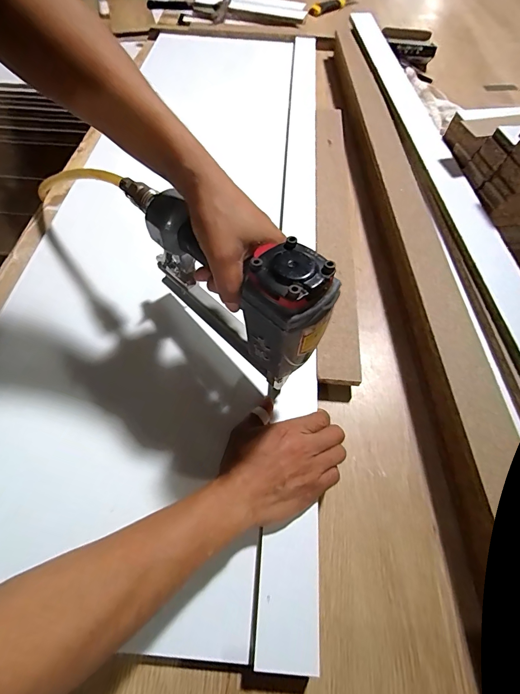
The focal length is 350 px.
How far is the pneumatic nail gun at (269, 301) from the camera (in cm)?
33.8
